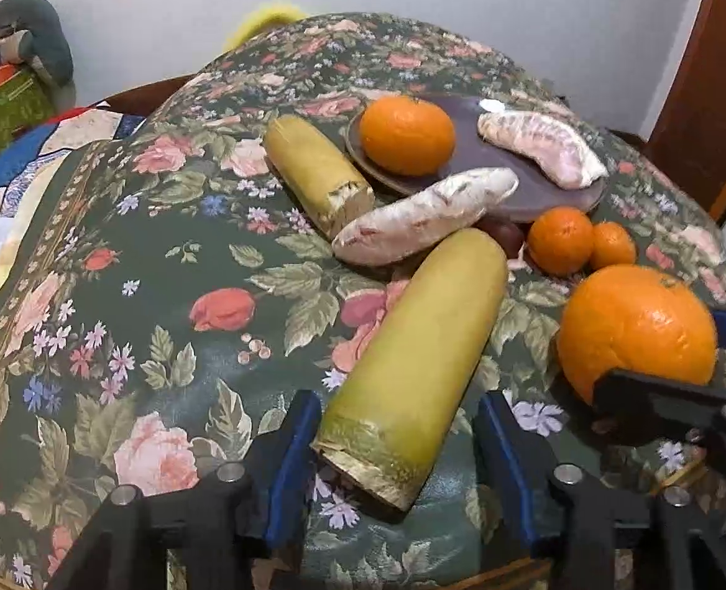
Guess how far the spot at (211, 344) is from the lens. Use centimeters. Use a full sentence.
The camera sees the spot at (211, 344) at a depth of 13.9 cm.
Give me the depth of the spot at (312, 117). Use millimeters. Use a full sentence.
The depth of the spot at (312, 117) is 311 mm.
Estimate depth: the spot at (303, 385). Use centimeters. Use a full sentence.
The spot at (303, 385) lies at roughly 13.0 cm from the camera.
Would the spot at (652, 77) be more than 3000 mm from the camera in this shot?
no
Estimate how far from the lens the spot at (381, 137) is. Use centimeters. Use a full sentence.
In camera coordinates, the spot at (381, 137) has a depth of 21.9 cm.
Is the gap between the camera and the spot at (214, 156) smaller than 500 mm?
yes
